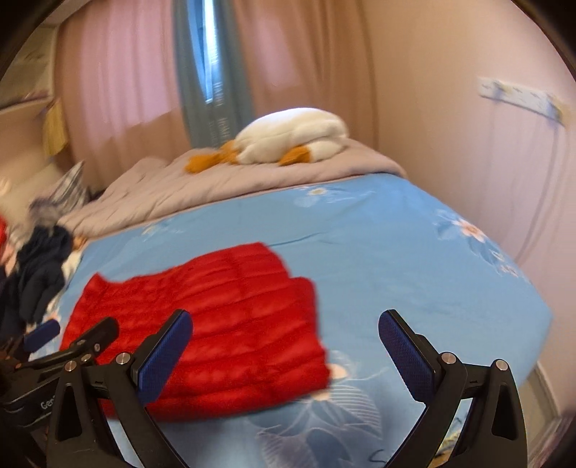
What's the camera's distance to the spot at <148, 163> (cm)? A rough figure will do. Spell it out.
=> One hundred twenty-one centimetres.
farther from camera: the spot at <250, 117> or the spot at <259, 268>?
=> The spot at <250, 117>.
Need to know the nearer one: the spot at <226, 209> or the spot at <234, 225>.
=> The spot at <234, 225>.
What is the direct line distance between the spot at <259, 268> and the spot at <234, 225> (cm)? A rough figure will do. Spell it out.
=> Thirty-one centimetres.
